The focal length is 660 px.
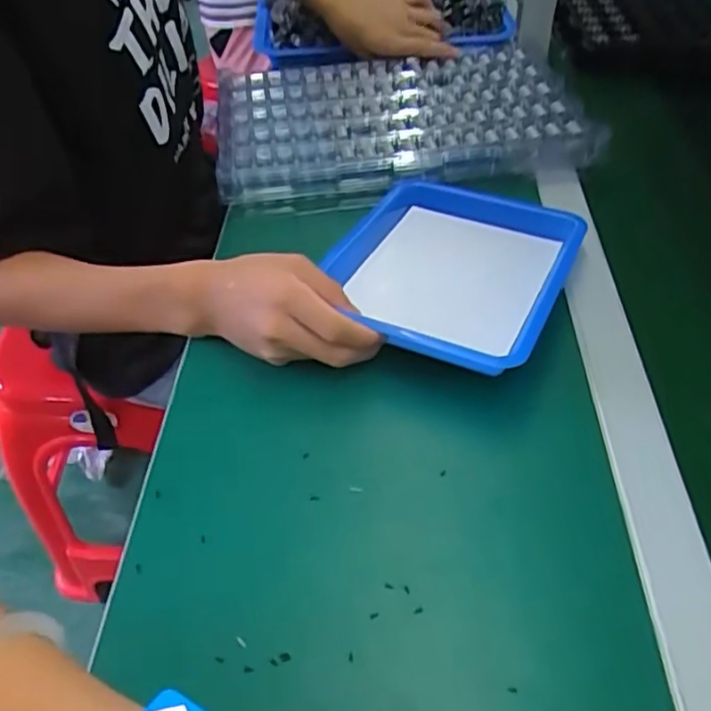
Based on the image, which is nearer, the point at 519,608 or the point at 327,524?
the point at 519,608

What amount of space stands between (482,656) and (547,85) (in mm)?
574

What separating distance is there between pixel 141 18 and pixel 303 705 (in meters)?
0.51

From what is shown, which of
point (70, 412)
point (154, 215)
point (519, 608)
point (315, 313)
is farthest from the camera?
point (70, 412)

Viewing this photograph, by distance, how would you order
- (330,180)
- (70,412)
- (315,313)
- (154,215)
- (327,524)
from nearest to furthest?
(327,524) → (315,313) → (330,180) → (154,215) → (70,412)

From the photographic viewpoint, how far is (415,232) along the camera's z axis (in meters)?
0.58

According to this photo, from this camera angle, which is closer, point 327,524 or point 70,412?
point 327,524

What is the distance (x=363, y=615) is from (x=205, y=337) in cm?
24.1

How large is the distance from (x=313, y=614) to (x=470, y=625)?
3.37 inches

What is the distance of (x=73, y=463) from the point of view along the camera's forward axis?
1.22 meters

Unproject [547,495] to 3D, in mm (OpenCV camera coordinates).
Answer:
(116, 84, 399)

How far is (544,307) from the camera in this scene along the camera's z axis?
0.47 m

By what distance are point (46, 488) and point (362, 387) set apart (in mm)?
671

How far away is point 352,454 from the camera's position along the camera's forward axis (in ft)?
1.42

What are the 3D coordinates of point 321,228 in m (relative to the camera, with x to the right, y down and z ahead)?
(-0.033, -0.123, 0.642)

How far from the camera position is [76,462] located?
1220mm

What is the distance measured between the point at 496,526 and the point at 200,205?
542 millimetres

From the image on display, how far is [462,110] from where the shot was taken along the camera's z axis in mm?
674

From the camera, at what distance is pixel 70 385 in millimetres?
788

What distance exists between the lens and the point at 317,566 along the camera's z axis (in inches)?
15.15

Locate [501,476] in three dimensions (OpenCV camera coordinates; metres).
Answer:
(0.091, 0.075, 0.414)

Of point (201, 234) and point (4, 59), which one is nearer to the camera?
point (4, 59)

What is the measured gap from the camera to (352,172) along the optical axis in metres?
0.61
